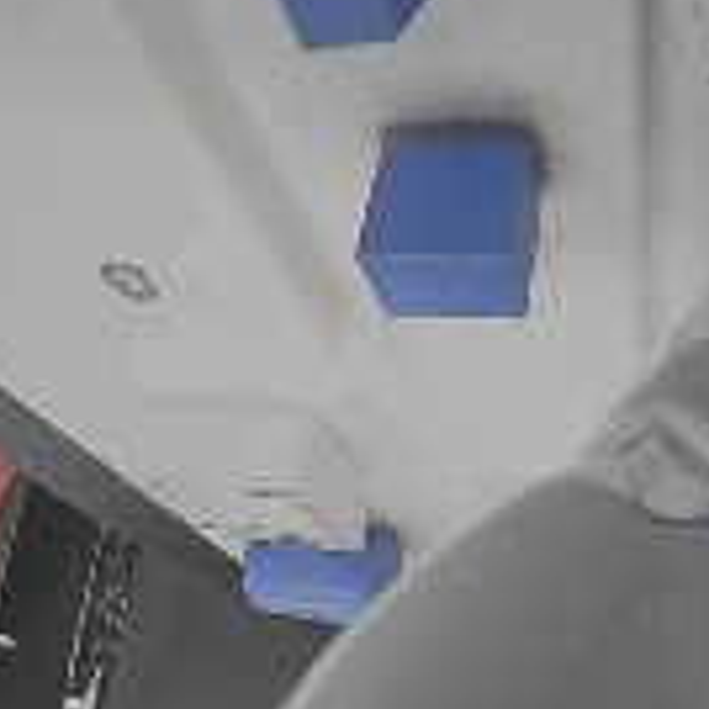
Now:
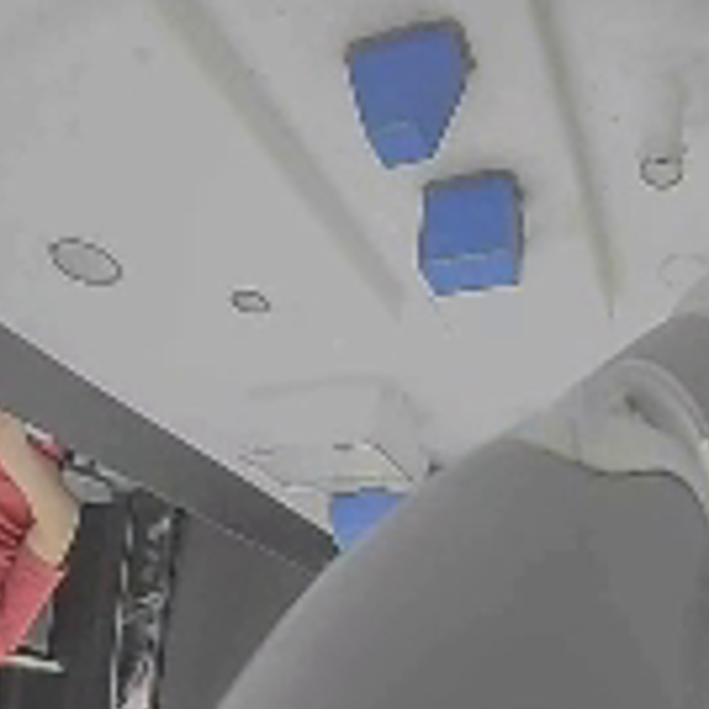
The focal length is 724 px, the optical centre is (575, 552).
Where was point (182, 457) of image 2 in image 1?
[88, 467]
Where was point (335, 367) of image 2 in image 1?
[254, 391]
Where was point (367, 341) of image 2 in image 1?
[296, 363]
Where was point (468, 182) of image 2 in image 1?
[459, 133]
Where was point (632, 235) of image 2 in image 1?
[696, 275]
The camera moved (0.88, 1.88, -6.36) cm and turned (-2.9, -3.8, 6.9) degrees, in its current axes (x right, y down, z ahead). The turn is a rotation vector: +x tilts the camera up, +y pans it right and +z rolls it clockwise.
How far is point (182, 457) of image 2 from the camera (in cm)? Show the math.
Same point in image 1: (88, 467)
Lens distortion: too large to triangulate
Depth ≈ 32.5 cm
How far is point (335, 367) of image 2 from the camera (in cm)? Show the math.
Same point in image 1: (254, 391)
Lens distortion: too large to triangulate
Depth ≈ 24.0 cm
